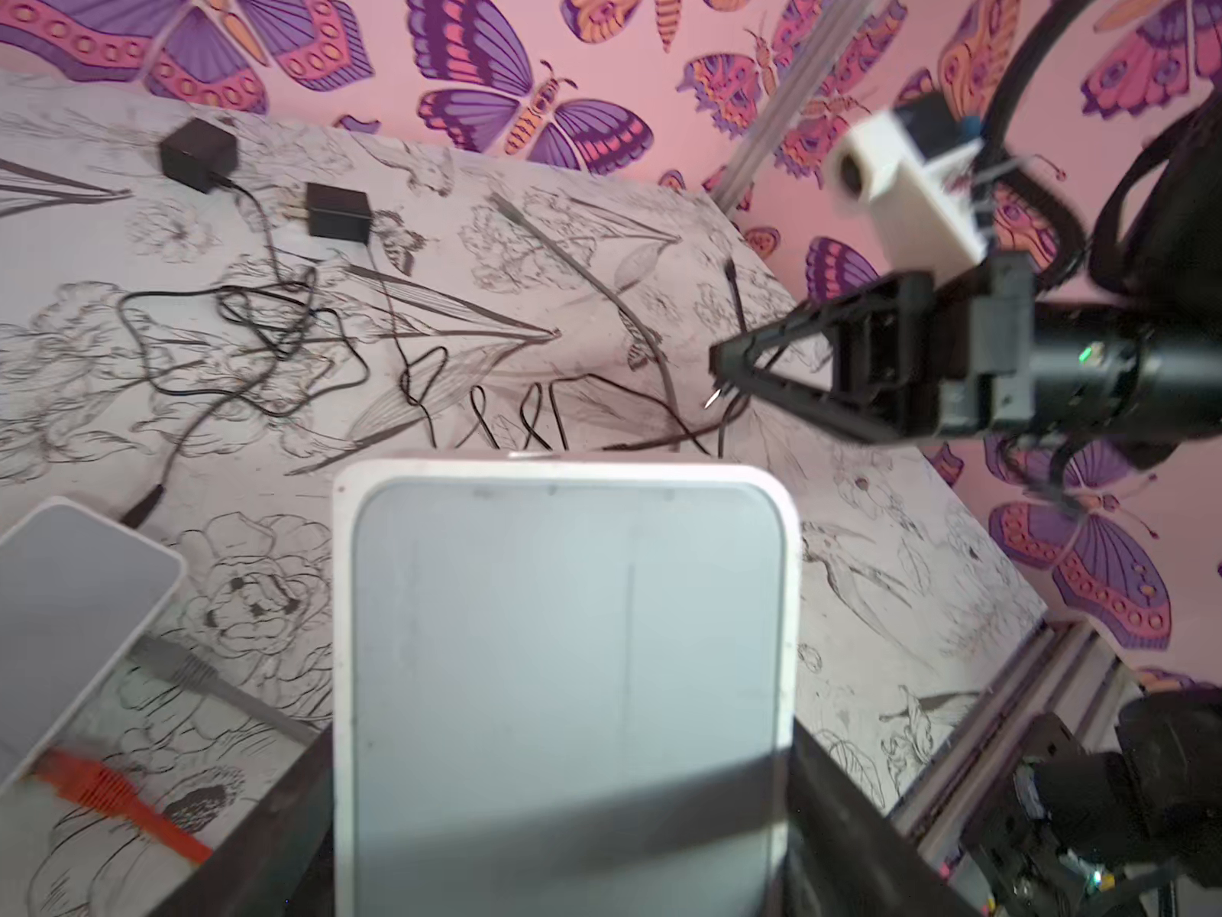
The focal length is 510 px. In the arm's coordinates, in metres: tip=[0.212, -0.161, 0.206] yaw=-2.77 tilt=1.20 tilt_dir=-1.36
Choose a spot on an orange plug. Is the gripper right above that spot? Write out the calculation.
Orange plug: at (87, 785)
Where the gripper would land: (555, 746)
Gap right in the image: about -0.118 m
Gap up in the image: about 0.016 m, ignoring height (the point only appears below the landing spot because of the viewpoint)
Image right, in the arm's axes = (cos(yaw), sin(yaw)) = (cos(-2.77), sin(-2.77)) = (-0.932, -0.363)
Image up, in the arm's axes = (-sin(yaw), cos(yaw)) = (0.363, -0.932)
Move = gap right * image right + gap up * image up = -0.118 * (-0.932, -0.363) + 0.016 * (0.363, -0.932) = (0.116, 0.028) m
Goal = tip + move = (0.212, -0.161) + (0.116, 0.028) = (0.328, -0.133) m
Distance to move = sqrt(0.116^2 + 0.028^2) = 0.119 m
Lined up (within 0.02 m)? 0.119 >= 0.02, so no
